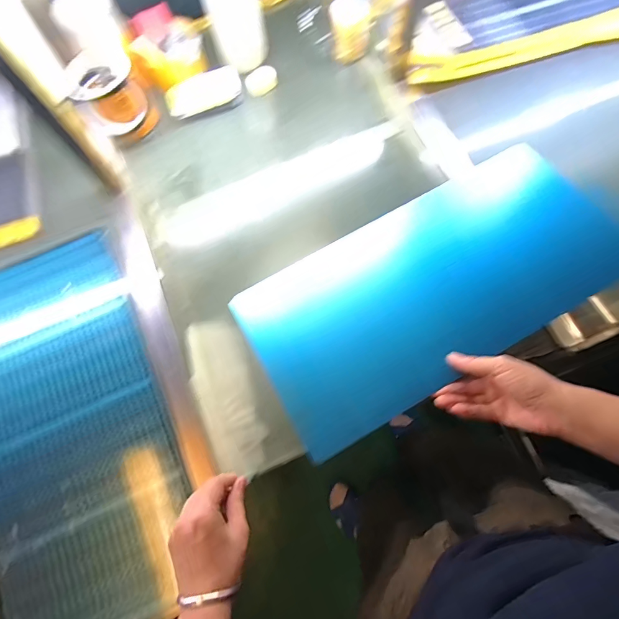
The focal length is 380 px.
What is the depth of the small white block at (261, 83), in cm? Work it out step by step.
Endpoints: (247, 90), (276, 71)
Real size ≈ 6.0 cm
Apparent size = √((276 - 247)² + (90 - 71)²) = 35 px
Distance = focal length · real size / apparent size = 380 · 6.0 / 35 = 65.1 cm
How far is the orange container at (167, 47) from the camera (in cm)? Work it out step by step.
Endpoints: (144, 10), (181, 83)
Real size ≈ 13.5 cm
Apparent size = √((181 - 144)² + (83 - 10)²) = 82 px
Distance = focal length · real size / apparent size = 380 · 13.5 / 82 = 62.6 cm
